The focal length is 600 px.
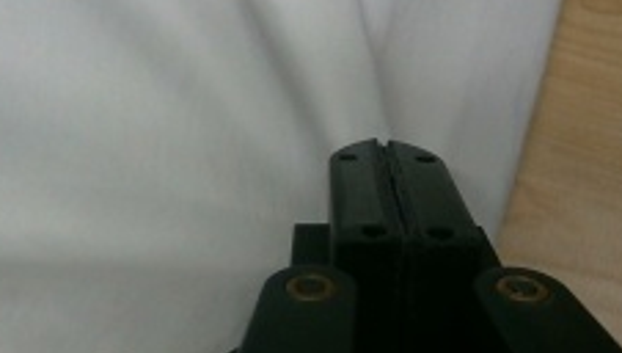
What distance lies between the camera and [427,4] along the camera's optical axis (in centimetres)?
12.0

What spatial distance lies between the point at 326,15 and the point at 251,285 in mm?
56

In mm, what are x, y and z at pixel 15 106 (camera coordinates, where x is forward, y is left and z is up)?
(117, 58, 14)

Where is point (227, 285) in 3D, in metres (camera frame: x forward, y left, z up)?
(0.096, 0.013, -0.017)

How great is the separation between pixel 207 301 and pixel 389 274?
1.33 inches

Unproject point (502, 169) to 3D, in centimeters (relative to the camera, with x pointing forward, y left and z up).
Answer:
(10.7, -3.4, 0.1)

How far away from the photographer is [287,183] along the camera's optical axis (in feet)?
0.33

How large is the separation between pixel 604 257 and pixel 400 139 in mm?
47

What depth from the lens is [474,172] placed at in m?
0.10

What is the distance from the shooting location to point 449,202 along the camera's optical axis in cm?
8.2

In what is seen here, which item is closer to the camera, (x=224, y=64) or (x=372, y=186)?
(x=372, y=186)

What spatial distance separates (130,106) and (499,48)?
0.07m

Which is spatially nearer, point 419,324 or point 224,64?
point 419,324

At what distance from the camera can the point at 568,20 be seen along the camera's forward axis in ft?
0.44

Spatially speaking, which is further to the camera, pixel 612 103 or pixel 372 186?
pixel 612 103

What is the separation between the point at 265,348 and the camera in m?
0.06

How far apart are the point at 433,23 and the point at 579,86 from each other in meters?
0.04

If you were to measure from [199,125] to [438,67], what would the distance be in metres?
0.05

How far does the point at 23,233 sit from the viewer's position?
101 mm

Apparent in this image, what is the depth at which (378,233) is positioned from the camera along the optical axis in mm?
78

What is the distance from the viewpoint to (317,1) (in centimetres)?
12.1
